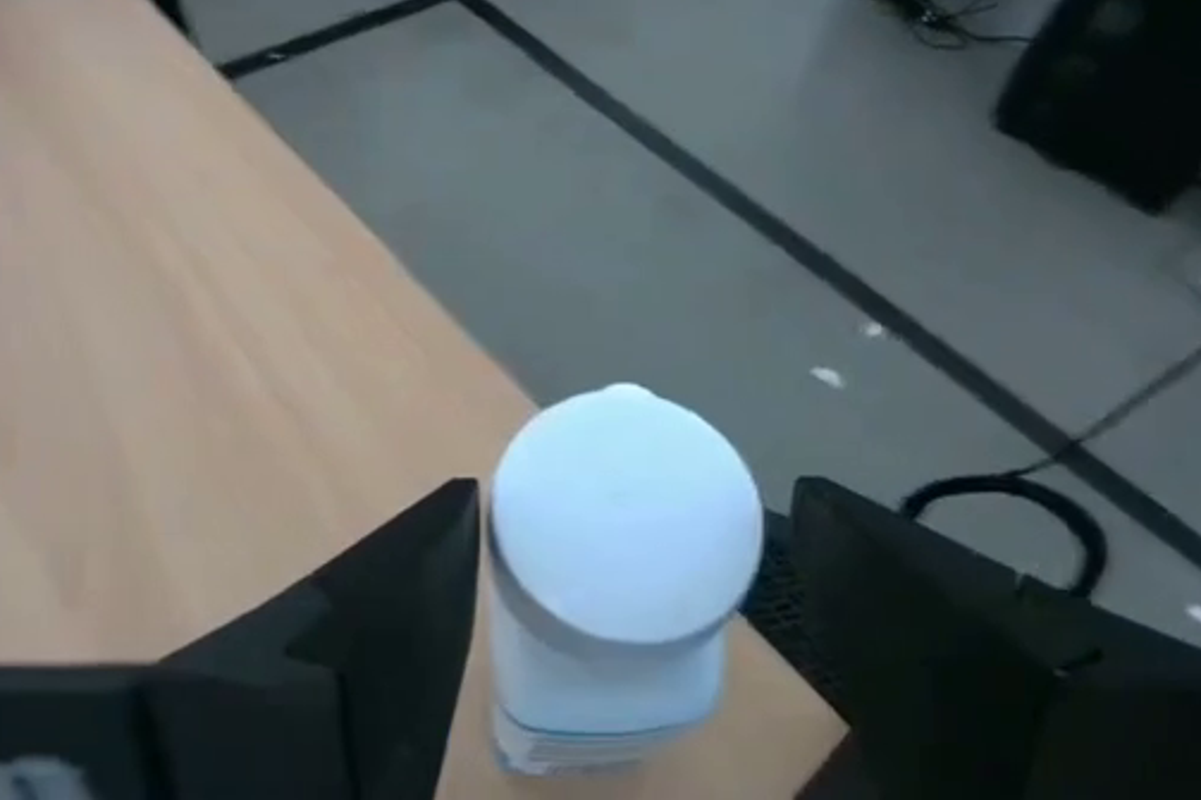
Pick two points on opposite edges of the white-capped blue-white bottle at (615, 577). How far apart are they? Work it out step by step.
Actual span ≈ 3.6 cm
Edge pixels: (494, 580), (756, 575)
Span in pixels = √((756 - 494)² + (580 - 575)²) = 262 px
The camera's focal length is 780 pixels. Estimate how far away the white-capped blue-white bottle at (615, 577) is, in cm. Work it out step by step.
Depth = focal length · actual span / span in pixels = 780 · 3.6 / 262 = 10.7 cm
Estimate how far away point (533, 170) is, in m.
1.72
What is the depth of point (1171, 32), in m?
1.63
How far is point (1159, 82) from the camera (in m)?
1.69
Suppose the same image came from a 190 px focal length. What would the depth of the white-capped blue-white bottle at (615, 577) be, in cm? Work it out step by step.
Depth = focal length · actual span / span in pixels = 190 · 3.6 / 262 = 2.6 cm
